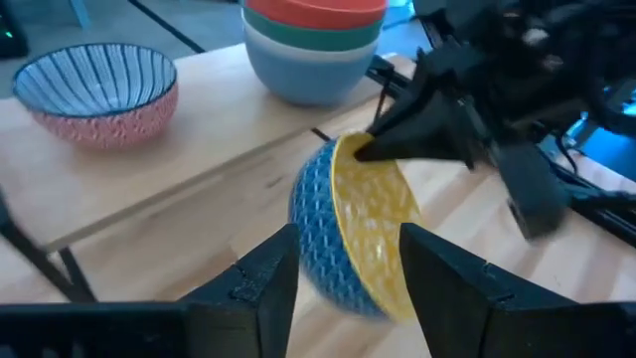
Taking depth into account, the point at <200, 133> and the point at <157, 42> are 2305 mm apart.
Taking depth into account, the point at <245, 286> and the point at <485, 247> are 491 mm apart.
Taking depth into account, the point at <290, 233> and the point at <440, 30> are 199 mm apart.
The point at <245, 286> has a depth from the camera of 64 mm.
